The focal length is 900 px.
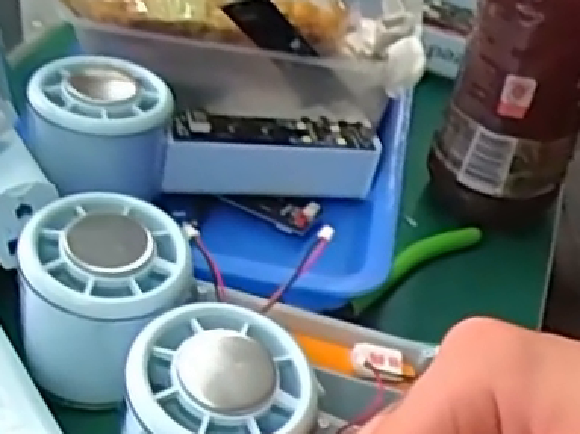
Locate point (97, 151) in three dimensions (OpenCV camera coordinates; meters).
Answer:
(-0.079, -0.027, 0.369)

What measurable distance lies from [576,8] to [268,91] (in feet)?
0.479

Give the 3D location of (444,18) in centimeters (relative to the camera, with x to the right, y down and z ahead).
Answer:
(8.9, -11.4, 51.8)

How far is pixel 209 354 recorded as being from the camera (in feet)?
0.888

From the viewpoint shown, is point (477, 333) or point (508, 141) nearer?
point (477, 333)

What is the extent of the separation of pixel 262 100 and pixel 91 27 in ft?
0.285

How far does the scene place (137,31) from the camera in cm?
40.2

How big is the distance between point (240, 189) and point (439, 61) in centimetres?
17.3

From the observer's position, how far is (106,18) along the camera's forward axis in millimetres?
399

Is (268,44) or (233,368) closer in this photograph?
(233,368)

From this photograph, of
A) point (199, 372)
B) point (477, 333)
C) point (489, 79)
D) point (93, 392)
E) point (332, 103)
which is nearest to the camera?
point (477, 333)

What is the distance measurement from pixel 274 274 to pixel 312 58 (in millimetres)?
107

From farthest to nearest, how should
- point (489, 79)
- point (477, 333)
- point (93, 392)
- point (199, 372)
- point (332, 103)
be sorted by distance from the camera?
point (332, 103) → point (489, 79) → point (93, 392) → point (199, 372) → point (477, 333)

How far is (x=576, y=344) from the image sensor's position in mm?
229

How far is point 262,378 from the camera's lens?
26.8cm

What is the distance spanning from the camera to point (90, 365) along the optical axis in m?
0.313

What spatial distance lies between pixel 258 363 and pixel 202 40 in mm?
179

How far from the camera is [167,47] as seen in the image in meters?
0.409

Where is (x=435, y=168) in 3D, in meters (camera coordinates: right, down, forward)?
(0.069, -0.023, 0.426)

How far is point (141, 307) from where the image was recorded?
290mm

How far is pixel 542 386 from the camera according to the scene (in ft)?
0.711

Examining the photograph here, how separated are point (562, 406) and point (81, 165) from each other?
0.230 meters

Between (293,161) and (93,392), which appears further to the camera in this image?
(293,161)
